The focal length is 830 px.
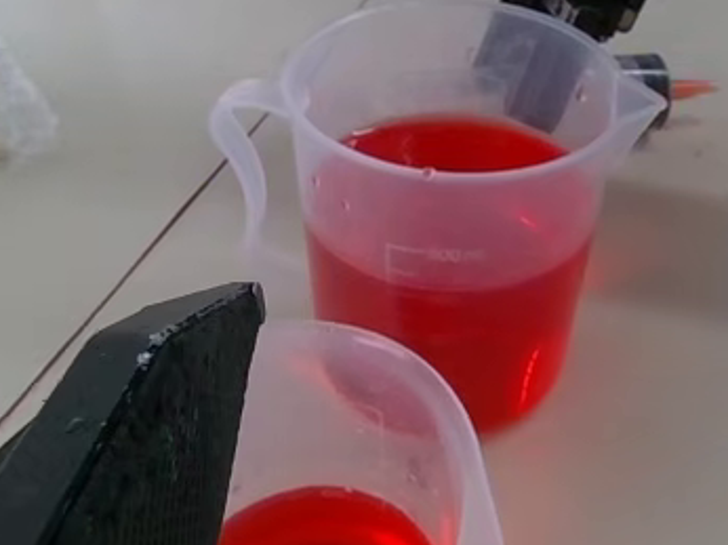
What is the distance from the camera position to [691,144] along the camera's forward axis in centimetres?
37.0

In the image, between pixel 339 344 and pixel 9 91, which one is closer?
pixel 339 344

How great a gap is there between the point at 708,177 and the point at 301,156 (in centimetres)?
21.0

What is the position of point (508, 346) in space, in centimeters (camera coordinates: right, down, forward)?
(4.3, 2.2, 24.6)

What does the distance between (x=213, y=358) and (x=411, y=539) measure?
5.68 inches

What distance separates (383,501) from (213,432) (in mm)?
140

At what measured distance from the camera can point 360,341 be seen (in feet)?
0.62

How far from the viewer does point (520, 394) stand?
0.861 ft

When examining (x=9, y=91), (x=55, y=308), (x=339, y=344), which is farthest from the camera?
(x=9, y=91)

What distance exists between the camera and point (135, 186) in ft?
1.17

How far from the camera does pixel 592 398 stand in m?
0.27

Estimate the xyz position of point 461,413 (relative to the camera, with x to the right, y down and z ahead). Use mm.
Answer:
(21, 29, 172)

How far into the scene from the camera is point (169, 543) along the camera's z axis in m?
0.07

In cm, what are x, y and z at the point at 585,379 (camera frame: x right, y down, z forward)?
(7.6, 3.7, 27.7)

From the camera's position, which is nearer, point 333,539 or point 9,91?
point 333,539

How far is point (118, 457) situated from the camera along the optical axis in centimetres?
6.6

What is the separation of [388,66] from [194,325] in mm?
203

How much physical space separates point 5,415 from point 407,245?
0.15 m

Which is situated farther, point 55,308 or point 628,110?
point 55,308

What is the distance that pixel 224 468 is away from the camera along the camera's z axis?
0.294ft

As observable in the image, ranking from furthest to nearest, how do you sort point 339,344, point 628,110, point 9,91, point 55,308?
point 9,91 > point 55,308 > point 628,110 > point 339,344

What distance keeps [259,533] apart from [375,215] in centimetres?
8.7

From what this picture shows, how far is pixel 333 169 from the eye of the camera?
21.5cm
